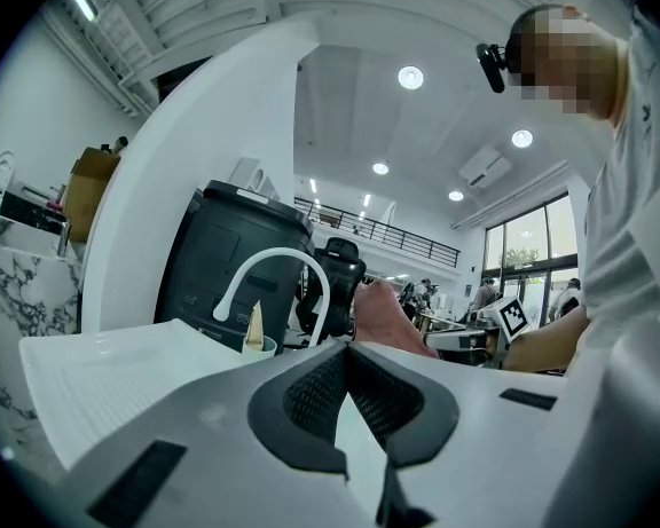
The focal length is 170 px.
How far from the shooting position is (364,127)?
14.975ft

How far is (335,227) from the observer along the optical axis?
22.556 feet

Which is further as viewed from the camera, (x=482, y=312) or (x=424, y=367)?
(x=482, y=312)

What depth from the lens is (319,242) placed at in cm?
677.1

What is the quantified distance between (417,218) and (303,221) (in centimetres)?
697.0

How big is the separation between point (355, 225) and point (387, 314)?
6.513m

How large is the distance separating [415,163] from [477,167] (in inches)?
79.74

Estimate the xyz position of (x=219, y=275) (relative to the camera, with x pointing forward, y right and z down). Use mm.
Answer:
(626, -435, 47)

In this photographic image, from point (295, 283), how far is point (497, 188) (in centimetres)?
690.1

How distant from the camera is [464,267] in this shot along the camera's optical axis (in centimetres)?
565.3

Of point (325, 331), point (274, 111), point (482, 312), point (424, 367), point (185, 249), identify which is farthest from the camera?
point (274, 111)

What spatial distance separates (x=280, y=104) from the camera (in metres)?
1.995

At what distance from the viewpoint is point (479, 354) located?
231mm

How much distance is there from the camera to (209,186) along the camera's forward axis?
1.942 ft

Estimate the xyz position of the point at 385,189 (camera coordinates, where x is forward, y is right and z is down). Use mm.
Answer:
(6447, 2230, -3029)

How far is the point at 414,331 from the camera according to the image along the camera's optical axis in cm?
72.1

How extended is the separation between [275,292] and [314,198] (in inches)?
278.19

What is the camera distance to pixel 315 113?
461.7cm

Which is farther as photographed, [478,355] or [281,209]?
[281,209]

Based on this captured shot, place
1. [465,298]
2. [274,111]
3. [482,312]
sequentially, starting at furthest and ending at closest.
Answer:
[465,298] → [274,111] → [482,312]

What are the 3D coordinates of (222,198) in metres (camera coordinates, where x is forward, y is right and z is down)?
(0.641, -0.451, -0.268)

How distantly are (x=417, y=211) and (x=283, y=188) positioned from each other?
18.379 feet

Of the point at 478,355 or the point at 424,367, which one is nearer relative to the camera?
the point at 424,367
